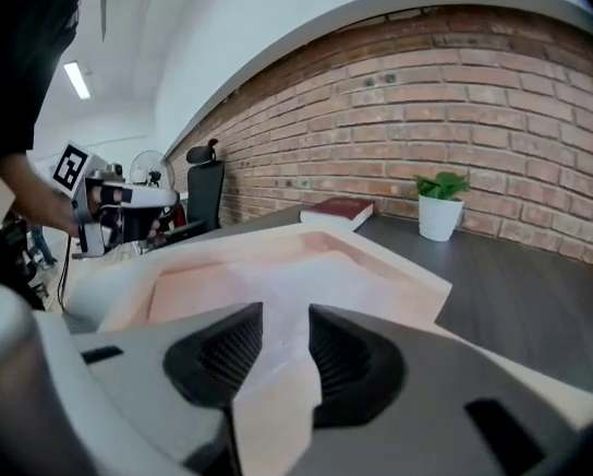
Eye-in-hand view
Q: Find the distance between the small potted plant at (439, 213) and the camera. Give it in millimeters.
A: The depth of the small potted plant at (439, 213) is 298 millimetres.
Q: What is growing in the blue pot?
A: The pot is actually white, and it holds a plant with green leaves.
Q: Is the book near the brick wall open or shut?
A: The book is shut and lying flat on the table.
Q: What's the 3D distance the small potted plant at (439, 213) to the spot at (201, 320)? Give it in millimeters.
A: Between the small potted plant at (439, 213) and the spot at (201, 320), the distance is 441 millimetres.
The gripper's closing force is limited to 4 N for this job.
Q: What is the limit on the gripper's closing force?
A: 4 N
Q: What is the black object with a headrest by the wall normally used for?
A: It is an office chair, normally used for sitting on at a desk.
